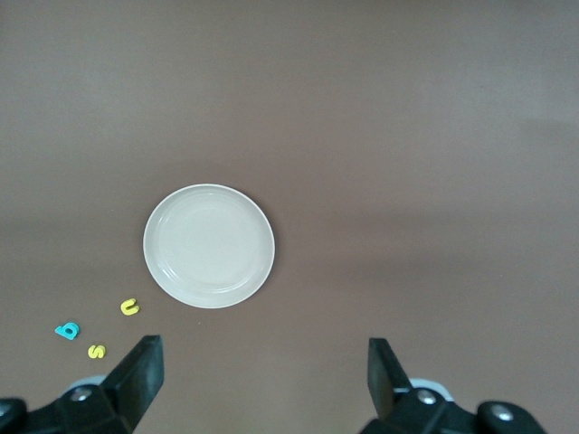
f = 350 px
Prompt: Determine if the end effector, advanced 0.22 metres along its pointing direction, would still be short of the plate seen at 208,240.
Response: Yes

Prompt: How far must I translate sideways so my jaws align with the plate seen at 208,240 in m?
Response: Left by 0.116 metres

